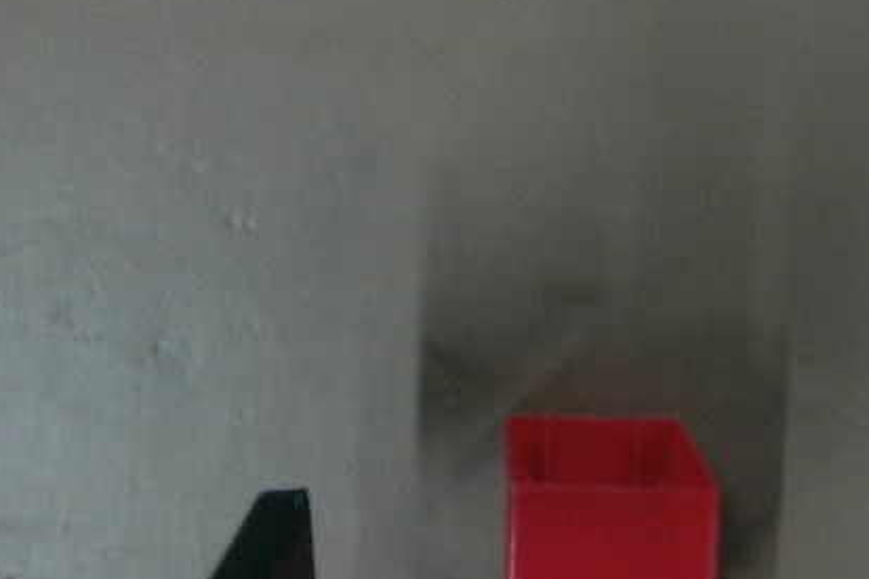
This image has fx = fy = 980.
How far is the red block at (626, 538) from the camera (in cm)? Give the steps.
True size ≈ 3.0 cm
Edge pixels: (508, 538), (716, 538)
Apparent size = 716 − 508 = 208 px
Distance from the camera = focal length × true size ÷ apparent size = 980 × 3.0 ÷ 208 = 14.1 cm
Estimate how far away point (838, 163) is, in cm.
17.2
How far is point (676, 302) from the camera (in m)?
0.17
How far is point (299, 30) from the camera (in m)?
0.17
